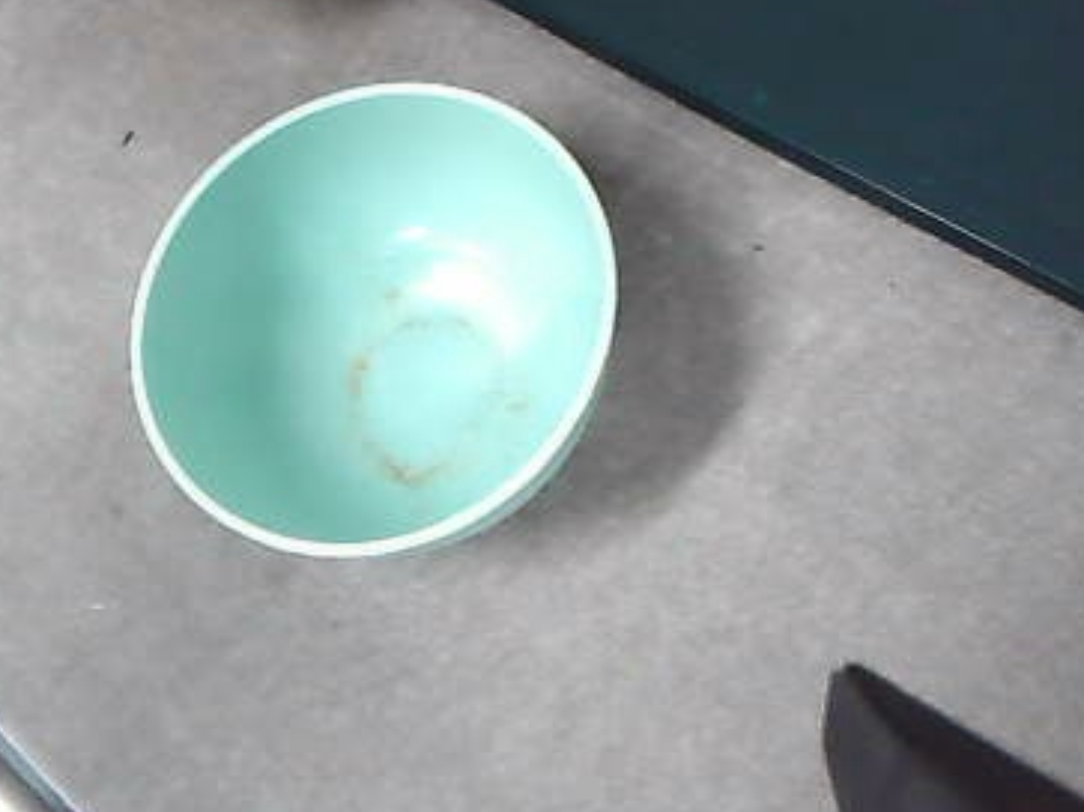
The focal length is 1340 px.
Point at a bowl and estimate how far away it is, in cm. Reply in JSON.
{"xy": [374, 311], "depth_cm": 36.9}
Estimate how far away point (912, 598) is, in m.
0.313
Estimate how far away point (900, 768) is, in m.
0.104
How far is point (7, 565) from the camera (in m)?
0.384
